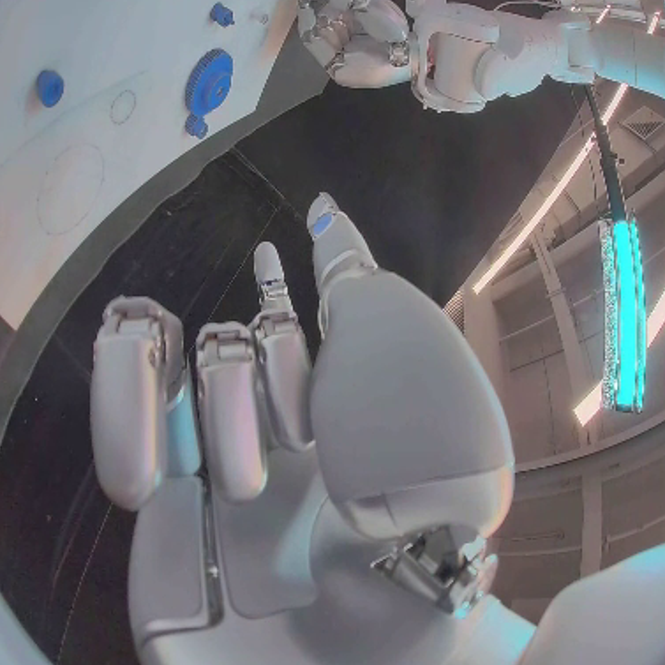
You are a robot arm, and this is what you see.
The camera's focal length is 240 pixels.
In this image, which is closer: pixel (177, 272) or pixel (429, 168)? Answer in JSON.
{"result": "pixel (177, 272)"}
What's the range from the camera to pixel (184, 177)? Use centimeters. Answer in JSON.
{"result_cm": 25.8}
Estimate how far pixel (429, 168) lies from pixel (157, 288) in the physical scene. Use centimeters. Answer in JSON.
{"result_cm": 109.2}
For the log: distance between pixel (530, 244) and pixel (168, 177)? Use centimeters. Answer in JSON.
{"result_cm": 325.6}
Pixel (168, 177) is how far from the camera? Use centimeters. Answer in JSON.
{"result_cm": 22.3}
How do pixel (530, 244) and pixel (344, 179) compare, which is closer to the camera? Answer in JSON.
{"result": "pixel (344, 179)"}
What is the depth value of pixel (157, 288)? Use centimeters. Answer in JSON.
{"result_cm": 59.5}
